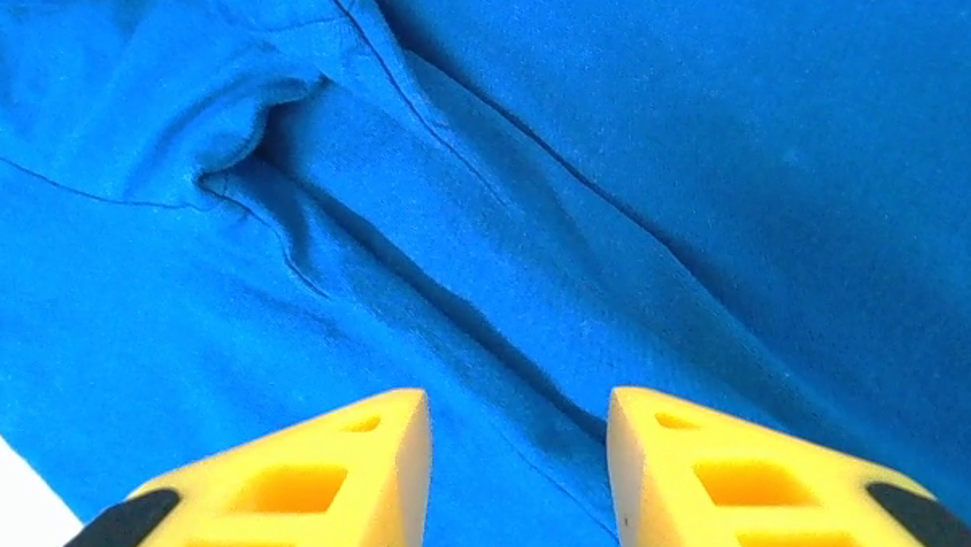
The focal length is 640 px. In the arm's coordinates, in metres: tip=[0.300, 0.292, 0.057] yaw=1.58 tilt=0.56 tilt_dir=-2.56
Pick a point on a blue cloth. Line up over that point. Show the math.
Blue cloth: at (523, 104)
Going straight down, the gripper lands at: (578, 353)
Error right in the image ≈ -0.011 m
Error up in the image ≈ 0.051 m
Image right, in the arm's axes = (cos(yaw), sin(yaw)) = (cos(1.58), sin(1.58)) = (-0.009, 1.000)
Image up, in the arm's axes = (-sin(yaw), cos(yaw)) = (-1.000, -0.009)
Move = error right × image right + error up × image up = -0.011 × (-0.009, 1.000) + 0.051 × (-1.000, -0.009) = (-0.051, -0.011) m
Target = tip + move = (0.300, 0.292) + (-0.051, -0.011) = (0.249, 0.281) m
Length of the move = √((-0.051)² + (-0.011)²) = 0.052 m
Lined up to begin with (within 0.02 m)? 0.052 ≥ 0.02, so no
